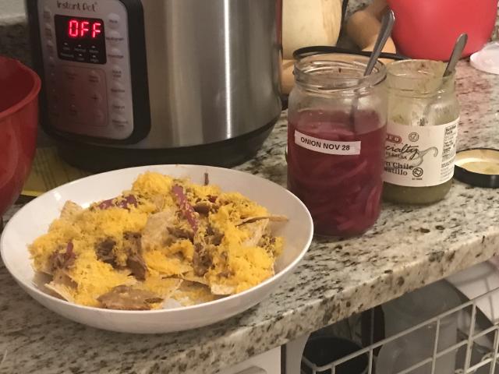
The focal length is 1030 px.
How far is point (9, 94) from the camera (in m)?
1.031
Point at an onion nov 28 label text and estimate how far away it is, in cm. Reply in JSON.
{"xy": [327, 145], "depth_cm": 93.0}
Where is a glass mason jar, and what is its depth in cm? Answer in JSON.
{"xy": [337, 141], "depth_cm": 92.6}
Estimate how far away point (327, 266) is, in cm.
93.2
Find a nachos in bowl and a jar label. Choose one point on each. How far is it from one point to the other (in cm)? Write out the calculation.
Nachos in bowl: pixel (157, 247), depth ≈ 89.0 cm
Jar label: pixel (420, 154), depth ≈ 98.3 cm
Gap across the image ≈ 25.7 cm
Depth gap = 98.3 - 89.0 = 9.3 cm
Total distance = √(gap across the image² + depth gap²) = √(25.7² + 9.3²) = 27.3 cm
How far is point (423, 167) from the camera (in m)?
0.988
